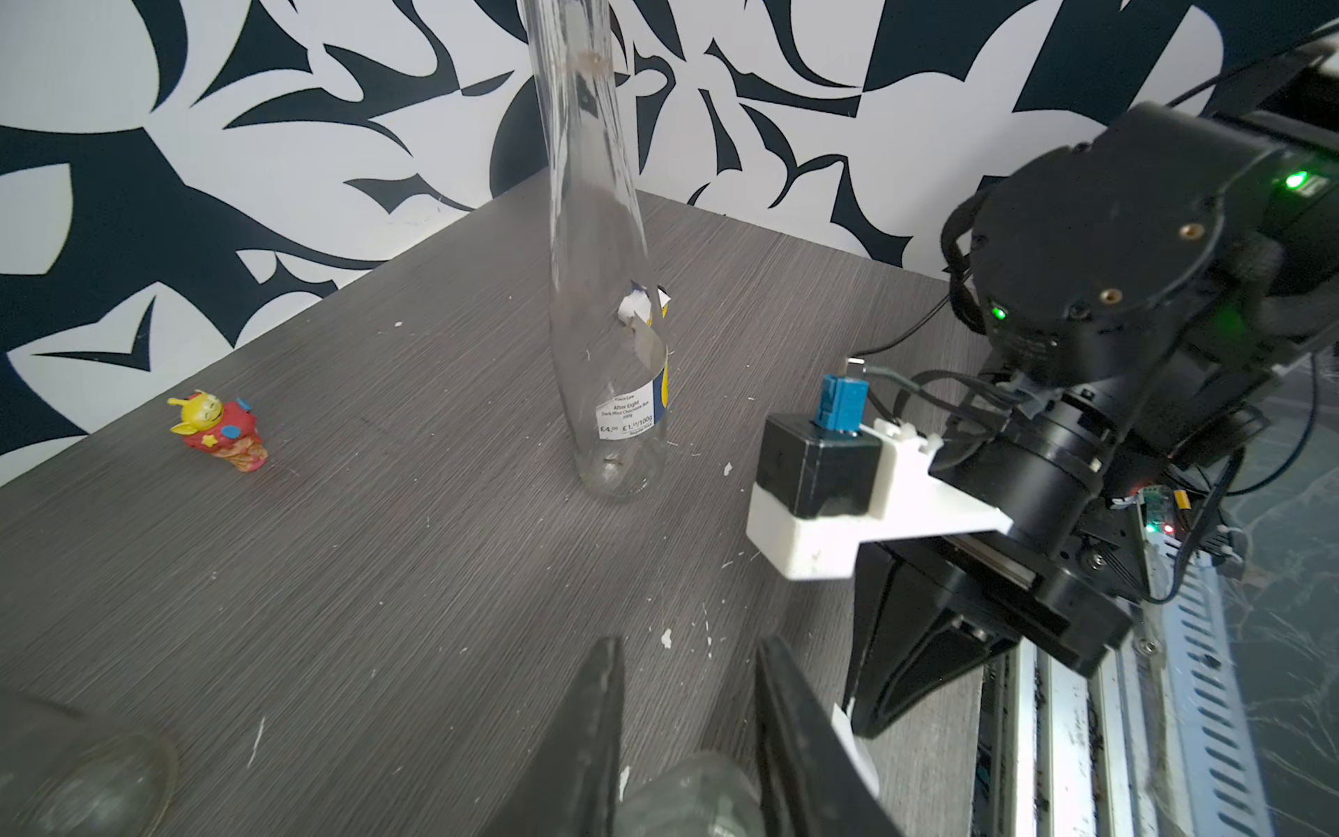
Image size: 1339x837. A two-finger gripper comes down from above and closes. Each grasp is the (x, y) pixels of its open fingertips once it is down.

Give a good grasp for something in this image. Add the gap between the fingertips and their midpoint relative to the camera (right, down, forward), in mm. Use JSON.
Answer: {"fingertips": [[199, 476], [248, 393]], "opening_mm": 77, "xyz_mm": [-348, 22, 356]}

